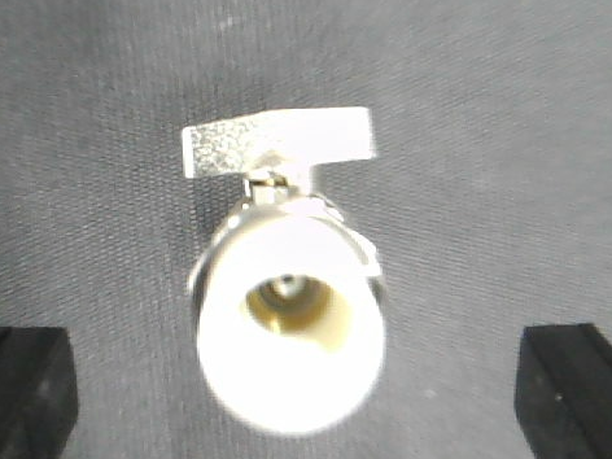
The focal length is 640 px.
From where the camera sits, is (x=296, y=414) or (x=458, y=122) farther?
(x=458, y=122)

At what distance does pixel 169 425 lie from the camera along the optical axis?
20.9 cm

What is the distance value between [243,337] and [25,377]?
0.050 m

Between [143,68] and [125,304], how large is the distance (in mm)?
74

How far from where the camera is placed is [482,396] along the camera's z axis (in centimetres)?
21.3

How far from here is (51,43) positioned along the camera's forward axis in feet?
0.620

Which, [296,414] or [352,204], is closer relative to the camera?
[296,414]

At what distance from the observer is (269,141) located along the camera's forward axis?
6.95 inches

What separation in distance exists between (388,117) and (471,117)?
26mm

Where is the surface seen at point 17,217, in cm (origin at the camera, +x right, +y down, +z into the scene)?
(-9.0, -0.4, 19.9)

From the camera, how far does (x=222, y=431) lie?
0.212 m

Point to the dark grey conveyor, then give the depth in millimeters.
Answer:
(48, 57), 189 millimeters

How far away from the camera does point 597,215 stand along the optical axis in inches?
8.09

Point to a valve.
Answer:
(287, 278)

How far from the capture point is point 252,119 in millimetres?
182

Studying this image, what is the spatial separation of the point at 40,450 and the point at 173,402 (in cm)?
11.3

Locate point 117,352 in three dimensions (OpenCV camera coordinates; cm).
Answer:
(-5.9, 3.8, 20.4)

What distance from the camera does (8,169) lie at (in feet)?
0.643

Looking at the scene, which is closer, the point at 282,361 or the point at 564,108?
the point at 282,361
